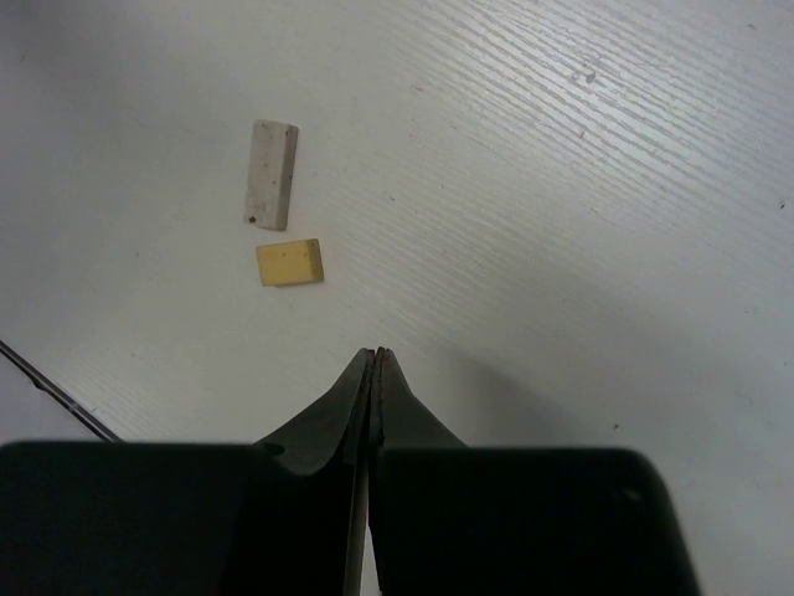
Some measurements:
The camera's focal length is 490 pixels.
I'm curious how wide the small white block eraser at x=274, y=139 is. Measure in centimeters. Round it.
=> roughly 2 cm
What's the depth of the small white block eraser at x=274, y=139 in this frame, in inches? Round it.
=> It's about 10 in away.
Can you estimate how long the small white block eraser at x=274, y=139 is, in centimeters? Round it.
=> Somewhere around 5 cm.
